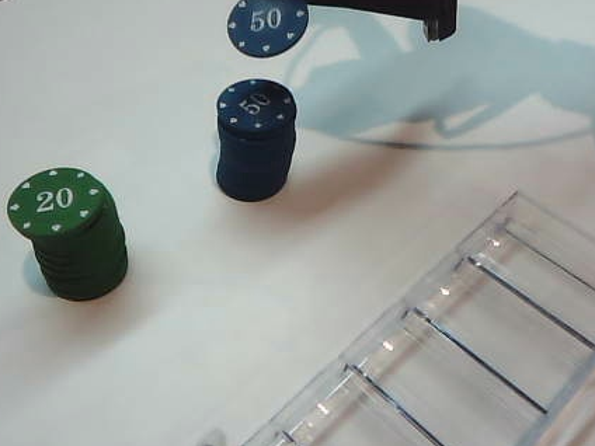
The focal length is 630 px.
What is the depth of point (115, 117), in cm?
37.9
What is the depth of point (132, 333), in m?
0.285
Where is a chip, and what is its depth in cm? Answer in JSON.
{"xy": [265, 24], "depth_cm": 28.9}
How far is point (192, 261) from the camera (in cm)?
31.1
